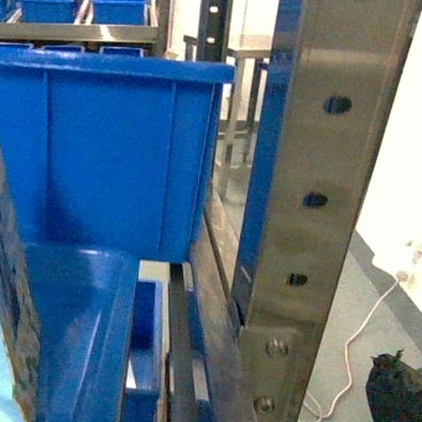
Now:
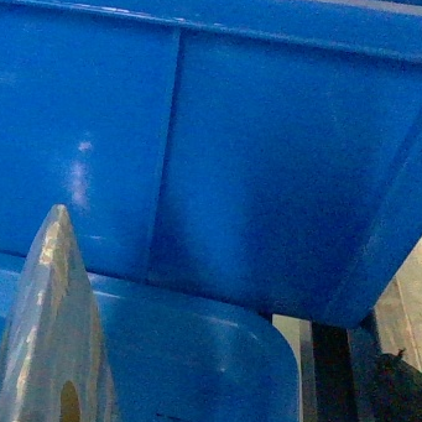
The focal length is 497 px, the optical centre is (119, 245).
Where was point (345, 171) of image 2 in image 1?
[144, 149]
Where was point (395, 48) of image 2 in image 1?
[145, 79]
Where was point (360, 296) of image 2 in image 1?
[175, 236]
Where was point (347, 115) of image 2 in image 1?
[136, 117]
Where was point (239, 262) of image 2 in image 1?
[100, 221]
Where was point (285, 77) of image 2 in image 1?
[102, 99]
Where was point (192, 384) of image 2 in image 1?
[77, 297]
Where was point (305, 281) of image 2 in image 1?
[141, 230]
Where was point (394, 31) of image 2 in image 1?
[143, 71]
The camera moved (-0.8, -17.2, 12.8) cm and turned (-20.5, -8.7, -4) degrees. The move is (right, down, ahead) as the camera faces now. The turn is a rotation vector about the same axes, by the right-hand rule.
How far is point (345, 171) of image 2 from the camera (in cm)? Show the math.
Same point in image 1: (144, 149)
Lens distortion: small
Without the rotation = (144, 149) rotated by (20.5, 8.7, 4) degrees = (246, -58)
Shift in y = -58 - 171 = -229 px
Pixels from centre = -58 - 245 = -303 px
Depth = (focal length * move down - pixels from centre * move ahead) / shift = (497 * (-17.2) - (-303) * 12.8) / (-229) = (-8548.4 - (-3878.4)) / (-229) = -4670 / (-229) = 20.4 cm
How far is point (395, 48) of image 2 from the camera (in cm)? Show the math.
Same point in image 1: (145, 79)
Lens distortion: small
Without the rotation = (145, 79) rotated by (20.5, 8.7, 4) degrees = (259, -159)
Shift in y = -159 - 48 = -207 px
Pixels from centre = -159 - 245 = -404 px
Depth = (focal length * move down - pixels from centre * move ahead) / shift = (497 * (-17.2) - (-404) * 12.8) / (-207) = (-8548.4 - (-5171.2)) / (-207) = -3377.2 / (-207) = 16.3 cm
